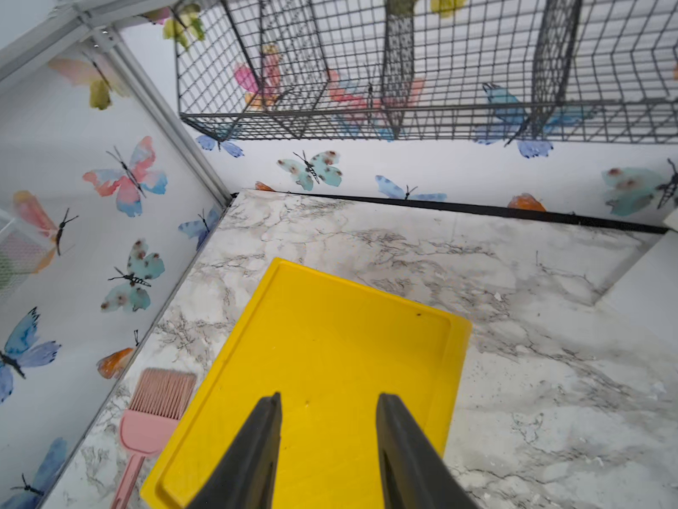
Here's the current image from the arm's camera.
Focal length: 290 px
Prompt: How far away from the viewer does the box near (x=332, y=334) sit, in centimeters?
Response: 22.9 cm.

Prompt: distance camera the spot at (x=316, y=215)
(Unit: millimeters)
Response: 607 mm.

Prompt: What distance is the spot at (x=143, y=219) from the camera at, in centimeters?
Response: 56.6 cm.

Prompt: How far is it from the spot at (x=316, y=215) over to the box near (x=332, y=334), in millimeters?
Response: 405 mm.

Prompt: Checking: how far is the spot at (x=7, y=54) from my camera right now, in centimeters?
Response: 33.4 cm.

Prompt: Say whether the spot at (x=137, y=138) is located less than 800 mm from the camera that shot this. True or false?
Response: True.

